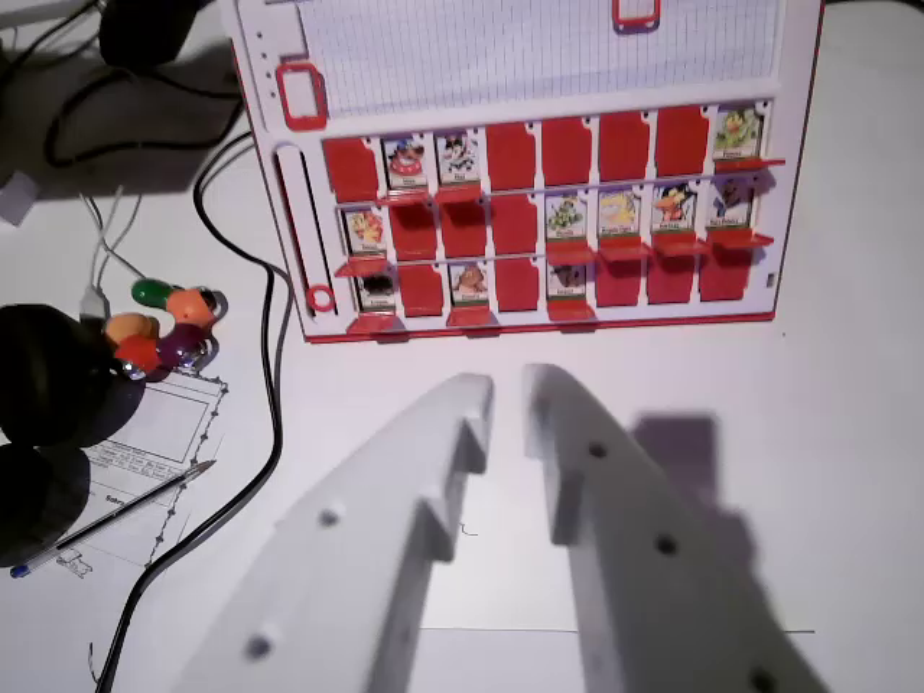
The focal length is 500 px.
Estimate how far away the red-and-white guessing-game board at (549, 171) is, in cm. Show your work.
Real span ≈ 30.7 cm
Edges: (264, 171), (796, 171)
Span in the image = 796 − 264 = 532 px
Distance from the camera = focal length × real span / span in the image = 500 × 30.7 / 532 = 28.9 cm
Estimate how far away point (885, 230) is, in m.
0.337
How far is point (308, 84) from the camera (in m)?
0.280
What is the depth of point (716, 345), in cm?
32.1
